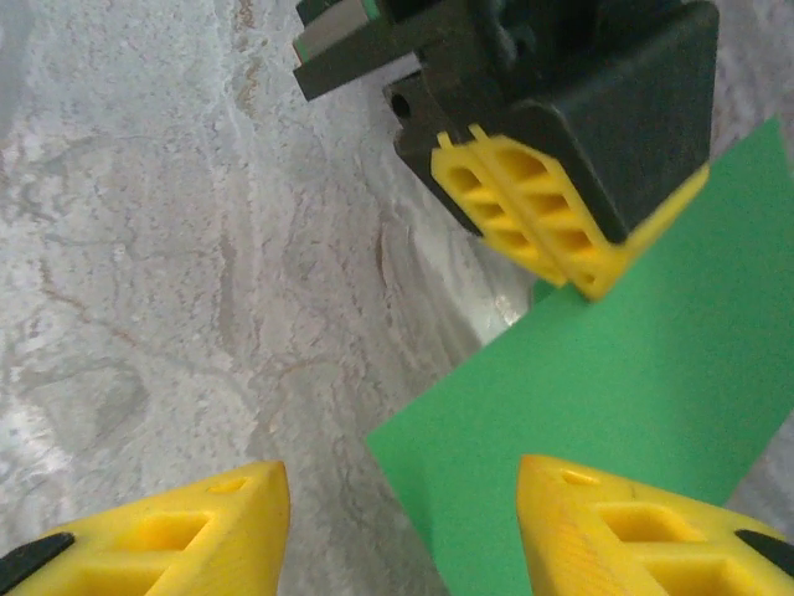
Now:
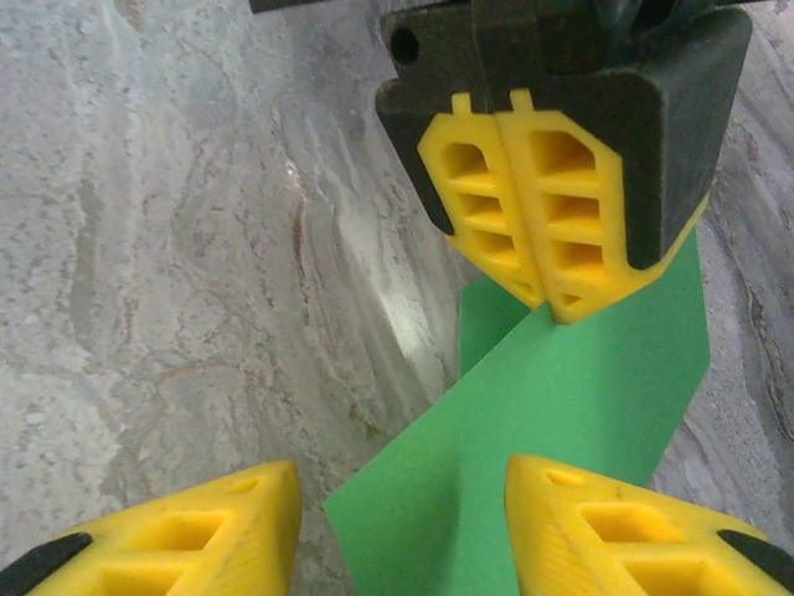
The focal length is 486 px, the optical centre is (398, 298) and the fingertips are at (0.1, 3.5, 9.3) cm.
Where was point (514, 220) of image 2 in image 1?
[516, 219]
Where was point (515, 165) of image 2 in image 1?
[497, 178]
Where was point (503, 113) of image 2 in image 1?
[471, 143]
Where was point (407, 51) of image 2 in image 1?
[403, 109]
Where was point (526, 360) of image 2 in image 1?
[560, 338]
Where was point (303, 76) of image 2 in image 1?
[377, 123]
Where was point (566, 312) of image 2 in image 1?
[590, 290]
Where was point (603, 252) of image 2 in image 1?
[587, 234]
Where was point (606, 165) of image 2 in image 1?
[553, 168]
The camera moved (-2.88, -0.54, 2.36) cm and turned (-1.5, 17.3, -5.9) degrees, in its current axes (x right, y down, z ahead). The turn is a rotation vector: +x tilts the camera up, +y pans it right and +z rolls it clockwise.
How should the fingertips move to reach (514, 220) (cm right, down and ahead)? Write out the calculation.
Match in image 1: (516, 219)
Lens distortion: small
Corrected for the turn = (516, 219) rotated by (1.5, -17.3, 5.9) degrees = (375, 213)
Disparity in x = 375 − 514 = -139 px
Pixels from centre = 375 − 398 = -23 px
Depth = (focal length × move right − pixels from centre × move ahead) / disparity = (486 × (-2.88) − (-23) × 2.36) / (-139) = (-1399.68 − (-54.28)) / (-139) = -1345.4 / (-139) = 9.7 cm
Right of the camera = (x − centre x) × depth / focal length = (514 − 398) × 9.7 / 486 = 2.3 cm
Down from the camera = (y − centre y) × depth / focal length = (220 − 298) × 9.7 / 486 = -1.6 cm
Offset = (right, down, depth) − fingertips = (2.3, -1.6, 9.7) − (0.1, 3.5, 9.3) = (2.2, -5.1, 0.4) cm
If I closed now, would that point be between the fingertips? no
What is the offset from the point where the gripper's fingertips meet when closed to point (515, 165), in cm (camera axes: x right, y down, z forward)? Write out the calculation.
Match in image 1: (497, 178)
Lens distortion: small
Corrected for the turn = (497, 178) rotated by (1.5, -17.3, 5.9) degrees = (361, 170)
Disparity in x = 361 − 515 = -154 px
Pixels from centre = 361 − 398 = -37 px
Depth = (focal length × move right − pixels from centre × move ahead) / disparity = (486 × (-2.88) − (-37) × 2.36) / (-154) = (-1399.68 − (-87.32)) / (-154) = -1312.36 / (-154) = 8.5 cm
Right of the camera = (x − centre x) × depth / focal length = (515 − 398) × 8.5 / 486 = 2.0 cm
Down from the camera = (y − centre y) × depth / focal length = (165 − 298) × 8.5 / 486 = -2.3 cm
Offset = (right, down, depth) − fingertips = (2.0, -2.3, 8.5) − (0.1, 3.5, 9.3) = (1.9, -5.8, -0.8) cm
If I closed now, would that point be between the fingertips? no
